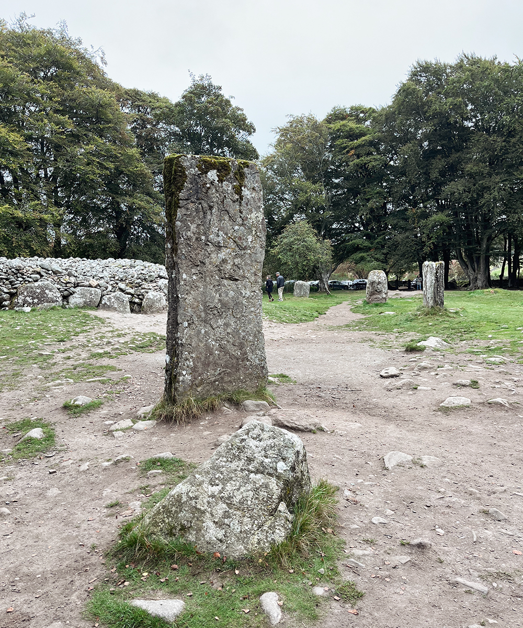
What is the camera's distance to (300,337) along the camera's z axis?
12.7 m

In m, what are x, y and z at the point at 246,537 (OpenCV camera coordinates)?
(-0.09, 1.39, 2.49)

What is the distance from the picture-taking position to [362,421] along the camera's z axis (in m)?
5.14

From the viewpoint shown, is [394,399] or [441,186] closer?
[394,399]

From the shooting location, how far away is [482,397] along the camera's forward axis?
5.58 meters

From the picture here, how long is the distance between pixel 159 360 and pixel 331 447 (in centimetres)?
550

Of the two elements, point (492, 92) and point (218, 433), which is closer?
point (218, 433)

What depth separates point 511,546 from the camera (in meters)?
2.62

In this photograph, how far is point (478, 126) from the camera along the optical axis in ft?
107

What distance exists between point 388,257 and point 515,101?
48.8 ft

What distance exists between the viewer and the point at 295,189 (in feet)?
130

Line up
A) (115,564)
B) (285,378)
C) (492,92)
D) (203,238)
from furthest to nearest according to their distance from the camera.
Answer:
(492,92) → (285,378) → (203,238) → (115,564)

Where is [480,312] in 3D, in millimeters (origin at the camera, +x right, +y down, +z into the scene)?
(7723, -64, 14031)

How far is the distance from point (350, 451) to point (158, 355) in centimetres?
634

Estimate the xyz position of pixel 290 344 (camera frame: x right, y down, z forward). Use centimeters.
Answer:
(82, 88, 1147)

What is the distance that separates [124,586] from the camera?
7.44 ft

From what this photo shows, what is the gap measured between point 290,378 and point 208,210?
3.54 m

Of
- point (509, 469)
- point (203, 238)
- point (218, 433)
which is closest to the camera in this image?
point (509, 469)

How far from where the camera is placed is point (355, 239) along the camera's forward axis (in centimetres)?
3934

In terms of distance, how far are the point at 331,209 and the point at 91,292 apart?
31237 millimetres

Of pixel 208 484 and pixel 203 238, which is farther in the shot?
pixel 203 238

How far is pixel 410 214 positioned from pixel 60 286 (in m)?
32.1

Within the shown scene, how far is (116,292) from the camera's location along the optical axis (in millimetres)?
16359
